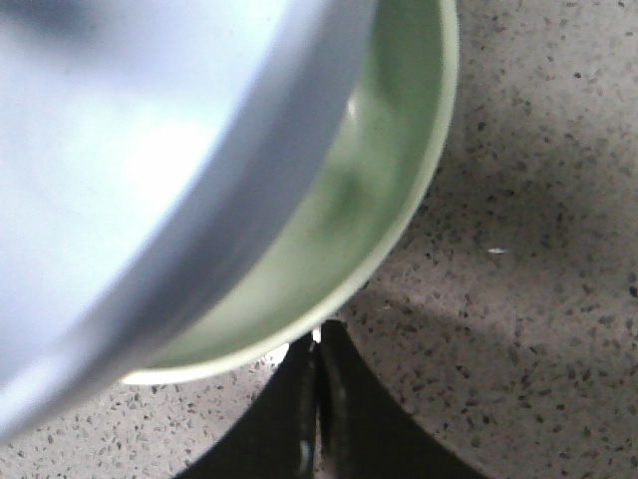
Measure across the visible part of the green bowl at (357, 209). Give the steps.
Real size ≈ 8.3 cm
Edges: (218, 372), (456, 21)
Size in pixels = √((456 - 218)² + (372 - 21)²) = 424 px
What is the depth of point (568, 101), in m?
0.143
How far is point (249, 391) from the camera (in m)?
0.153
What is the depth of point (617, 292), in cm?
13.3
